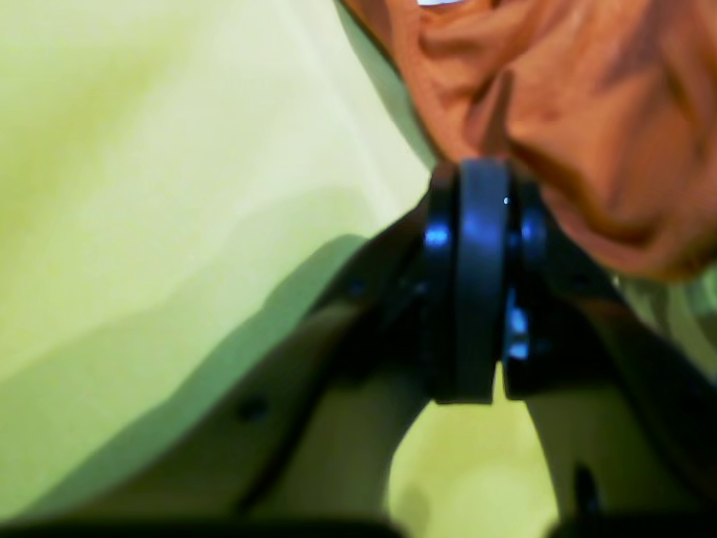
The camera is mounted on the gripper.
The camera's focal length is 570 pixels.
[request] Give me the range from the camera to the surface at (70, 8).
A: 68 mm B: 217 mm C: 121 mm
[reply] C
[request] Give me the range from the camera to the surface at (159, 369).
A: 173 mm B: 119 mm
[reply] B
[request] Give me the range from the camera to the surface at (160, 352).
A: 73 mm B: 45 mm C: 197 mm D: 120 mm
[reply] D
[request] Need depth of the surface at (355, 176) from the camera.
A: 151 mm B: 72 mm C: 317 mm
[reply] A
[request] Q: distance between the surface at (602, 476) and the surface at (70, 8)?
A: 450 mm B: 68 mm C: 240 mm D: 128 mm
[reply] D
